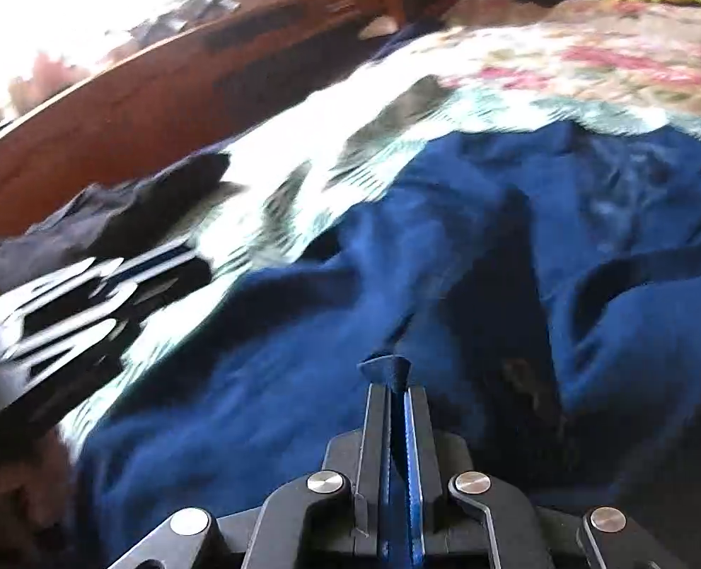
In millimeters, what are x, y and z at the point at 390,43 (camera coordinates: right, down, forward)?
(107, -721, 1158)

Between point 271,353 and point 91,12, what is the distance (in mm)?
1705

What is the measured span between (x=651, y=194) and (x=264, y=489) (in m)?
0.401

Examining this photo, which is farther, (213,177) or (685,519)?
(213,177)

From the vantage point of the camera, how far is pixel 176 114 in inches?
45.35

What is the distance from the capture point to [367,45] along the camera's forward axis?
1.579 m

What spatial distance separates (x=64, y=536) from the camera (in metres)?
0.188

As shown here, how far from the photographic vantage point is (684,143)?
0.353 metres

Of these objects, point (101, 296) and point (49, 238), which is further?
point (49, 238)

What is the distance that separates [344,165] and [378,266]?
0.240 metres

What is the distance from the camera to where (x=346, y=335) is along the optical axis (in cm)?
28.3

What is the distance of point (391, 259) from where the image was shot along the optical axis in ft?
1.042

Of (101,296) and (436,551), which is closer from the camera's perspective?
(436,551)

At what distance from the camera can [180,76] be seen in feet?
3.699

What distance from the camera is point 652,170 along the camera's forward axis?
1.169 feet

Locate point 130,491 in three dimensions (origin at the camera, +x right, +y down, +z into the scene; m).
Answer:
(-0.140, 0.127, 0.225)

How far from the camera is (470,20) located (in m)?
1.227

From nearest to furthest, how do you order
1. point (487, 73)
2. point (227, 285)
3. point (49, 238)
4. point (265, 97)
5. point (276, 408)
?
point (276, 408), point (227, 285), point (49, 238), point (487, 73), point (265, 97)

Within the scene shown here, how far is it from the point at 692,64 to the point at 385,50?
81.7cm

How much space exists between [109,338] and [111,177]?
111.3 centimetres

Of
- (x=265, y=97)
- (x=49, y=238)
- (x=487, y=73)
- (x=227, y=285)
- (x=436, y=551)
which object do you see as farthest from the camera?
(x=265, y=97)

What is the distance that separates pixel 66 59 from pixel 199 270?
54.17 inches

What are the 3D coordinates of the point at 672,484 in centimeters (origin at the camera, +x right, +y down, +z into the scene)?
(14.4, 9.3, 14.3)
